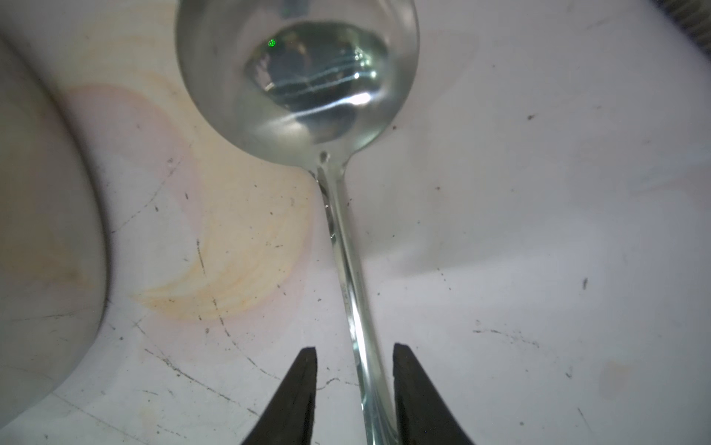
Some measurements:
Input: So how far away from us is pixel (x=389, y=324) in this picture? Give it in metres.
Output: 0.13 m.
Input: Pixel (x=526, y=368) is how far from the camera? Give it in metres.
Output: 0.12 m.
Input: i need the depth for pixel (x=207, y=298)
Give it in metres.
Output: 0.14 m.
Input: How far do you reckon pixel (x=129, y=240) is from pixel (x=84, y=190)? Give it in metres.
Output: 0.03 m.
Input: From where this photo was taken, how far away is pixel (x=84, y=190)? Give it in metres.
Output: 0.13 m.
Input: distance pixel (x=130, y=172) and pixel (x=389, y=324)
Give it in metres.
Output: 0.15 m.
Input: What's the distance to pixel (x=129, y=240) from the camera position? Give it in metres.
Output: 0.14 m.
Input: How far does the camera sit from pixel (x=130, y=172)? Give it in metres.
Output: 0.13 m.
